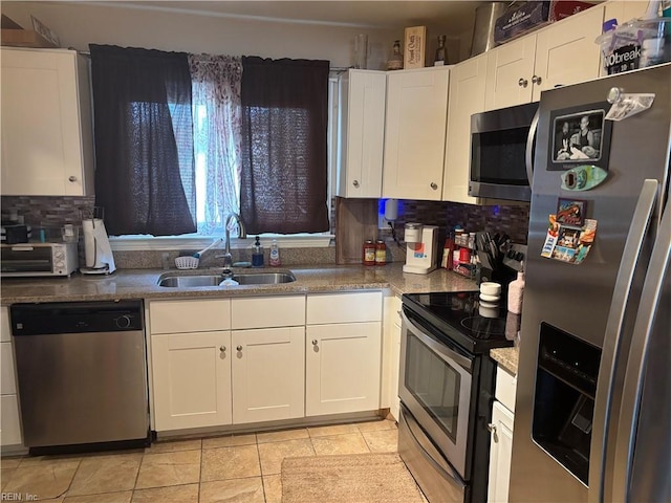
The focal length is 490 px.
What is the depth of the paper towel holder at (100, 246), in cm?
283.6
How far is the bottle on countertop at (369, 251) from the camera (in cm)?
329.9
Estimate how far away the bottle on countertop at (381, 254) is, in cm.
330.1
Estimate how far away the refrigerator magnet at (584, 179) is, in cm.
117.9
